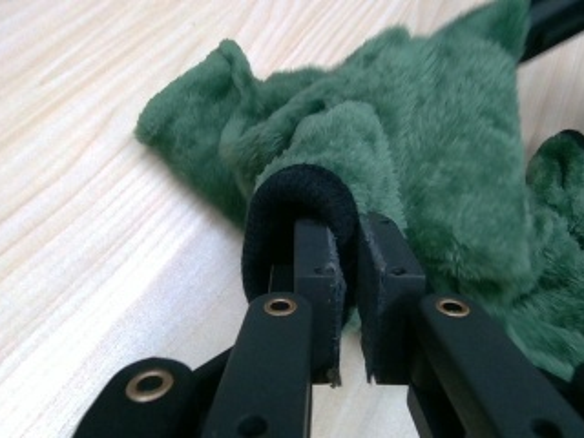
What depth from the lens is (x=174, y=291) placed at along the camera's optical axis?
0.185 metres

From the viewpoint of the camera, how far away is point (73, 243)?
0.192m

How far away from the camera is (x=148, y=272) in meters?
0.188

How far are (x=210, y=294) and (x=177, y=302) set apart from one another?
0.015m

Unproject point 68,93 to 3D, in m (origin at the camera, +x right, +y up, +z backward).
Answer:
(-0.131, 0.073, -0.236)

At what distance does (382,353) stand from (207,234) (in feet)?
0.450

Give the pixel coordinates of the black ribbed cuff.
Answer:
[300, 207]

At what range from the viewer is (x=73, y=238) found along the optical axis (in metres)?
0.193

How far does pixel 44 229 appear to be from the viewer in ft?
0.636

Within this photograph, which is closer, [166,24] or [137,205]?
[137,205]

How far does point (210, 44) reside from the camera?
0.883 feet

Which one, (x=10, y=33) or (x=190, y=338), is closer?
(x=190, y=338)

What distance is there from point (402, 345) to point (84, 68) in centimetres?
25.4

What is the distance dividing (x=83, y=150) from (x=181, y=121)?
65 millimetres

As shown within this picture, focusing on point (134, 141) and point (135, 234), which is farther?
point (134, 141)

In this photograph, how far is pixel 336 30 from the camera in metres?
0.290

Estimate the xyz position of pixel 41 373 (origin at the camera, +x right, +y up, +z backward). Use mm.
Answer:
(-102, -63, -164)

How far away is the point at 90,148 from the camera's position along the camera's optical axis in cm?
21.9
